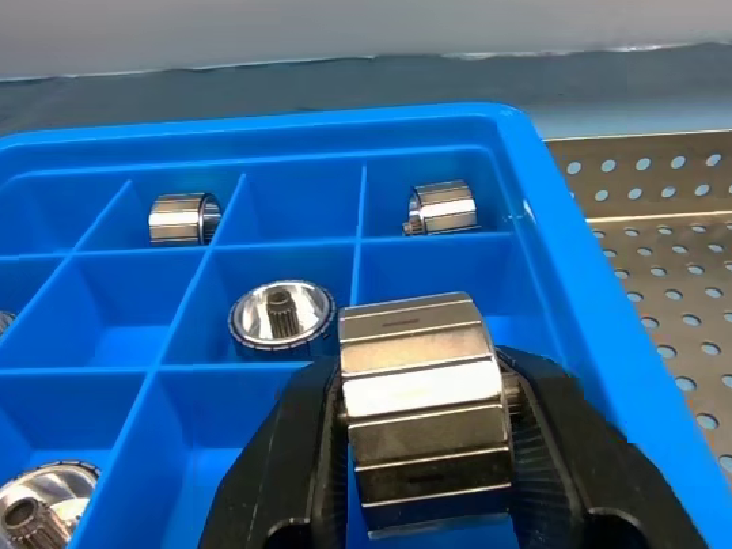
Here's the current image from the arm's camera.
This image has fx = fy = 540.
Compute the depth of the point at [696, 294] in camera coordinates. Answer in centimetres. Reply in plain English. It's about 21.7 cm away.
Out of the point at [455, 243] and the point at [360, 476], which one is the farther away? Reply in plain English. The point at [455, 243] sits farther back.
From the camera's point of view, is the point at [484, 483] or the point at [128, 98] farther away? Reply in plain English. The point at [128, 98] is the farther one.
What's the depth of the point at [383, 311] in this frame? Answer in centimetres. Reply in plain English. The depth is 9.4 cm.
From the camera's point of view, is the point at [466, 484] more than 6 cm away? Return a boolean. True
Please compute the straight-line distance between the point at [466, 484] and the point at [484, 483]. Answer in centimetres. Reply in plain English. Looks like 0.3 cm.
